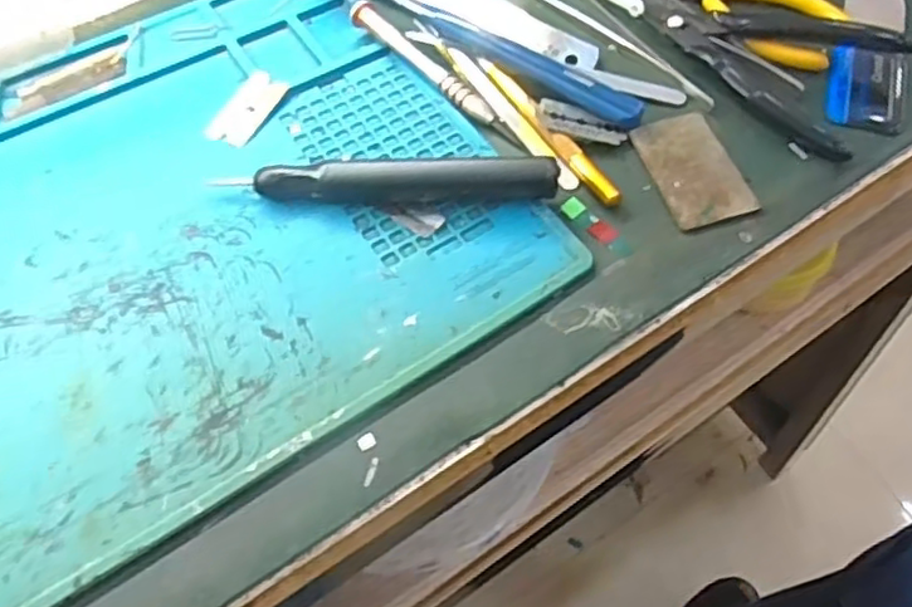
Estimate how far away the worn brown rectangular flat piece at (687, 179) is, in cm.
35.0
